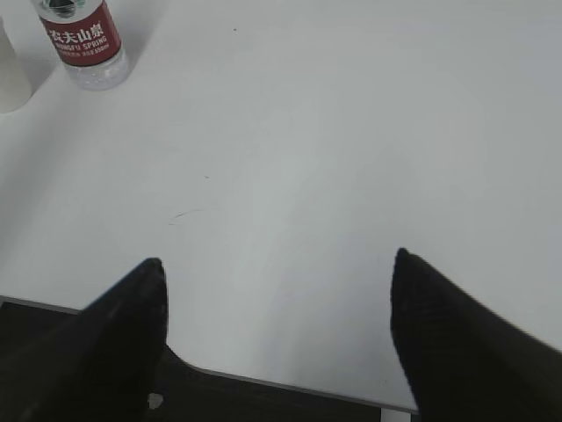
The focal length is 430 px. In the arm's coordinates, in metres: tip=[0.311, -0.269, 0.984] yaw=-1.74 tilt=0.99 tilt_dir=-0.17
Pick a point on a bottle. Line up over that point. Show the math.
Bottle: pixel (83, 40)
Where the gripper would land: (274, 405)
Offset right in the image ~ -0.181 m
Offset up in the image ~ 0.309 m
Image right, in the arm's axes = (cos(yaw), sin(yaw)) = (cos(-1.74), sin(-1.74)) = (-0.168, -0.986)
Image up, in the arm's axes = (-sin(yaw), cos(yaw)) = (0.986, -0.168)
Move = offset right * image right + offset up * image up = -0.181 * (-0.168, -0.986) + 0.309 * (0.986, -0.168) = (0.335, 0.127) m
Target = tip + move = (0.311, -0.269) + (0.335, 0.127) = (0.646, -0.142) m
Length of the move = sqrt(0.335**2 + 0.127**2) = 0.358 m
Lined up before moving (within 0.02 m)? 0.358 >= 0.02, so no
